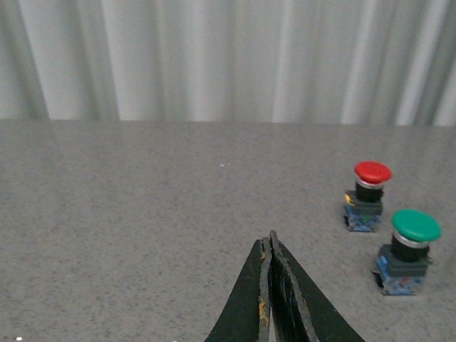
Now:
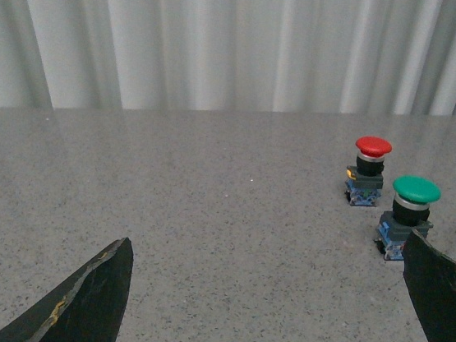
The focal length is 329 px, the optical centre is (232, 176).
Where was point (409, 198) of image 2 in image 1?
[408, 236]
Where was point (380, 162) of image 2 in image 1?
[380, 189]
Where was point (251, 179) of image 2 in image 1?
[248, 201]
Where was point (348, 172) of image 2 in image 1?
[347, 197]
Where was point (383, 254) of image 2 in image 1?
[381, 288]
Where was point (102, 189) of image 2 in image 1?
[96, 212]
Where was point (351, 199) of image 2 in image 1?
[349, 224]
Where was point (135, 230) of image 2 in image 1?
[128, 260]
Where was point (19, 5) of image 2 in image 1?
[14, 16]
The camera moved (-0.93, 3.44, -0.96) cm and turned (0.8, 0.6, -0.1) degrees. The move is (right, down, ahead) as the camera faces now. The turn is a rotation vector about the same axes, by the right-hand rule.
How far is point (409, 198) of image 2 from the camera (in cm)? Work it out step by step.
Match in image 1: (408, 236)
Lens distortion: small
With the camera's turn undone = (408, 236) rotated by (-0.8, -0.6, 0.1) degrees = (404, 241)
Disparity in y = 241 − 198 = 43 px
Pixels from centre = 241 − 176 = 65 px
Depth = (focal length × move down − pixels from centre × move ahead) / disparity = (329 × 3.44 − 65 × (-0.96)) / 43 = (1131.76 − (-62.4)) / 43 = 1194.16 / 43 = 27.8 cm
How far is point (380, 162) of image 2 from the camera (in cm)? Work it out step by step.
Match in image 1: (380, 189)
Lens distortion: small
With the camera's turn undone = (380, 189) rotated by (-0.8, -0.6, 0.1) degrees = (376, 194)
Disparity in y = 194 − 162 = 32 px
Pixels from centre = 194 − 176 = 18 px
Depth = (focal length × move down − pixels from centre × move ahead) / disparity = (329 × 3.44 − 18 × (-0.96)) / 32 = (1131.76 − (-17.28)) / 32 = 1149.04 / 32 = 35.9 cm
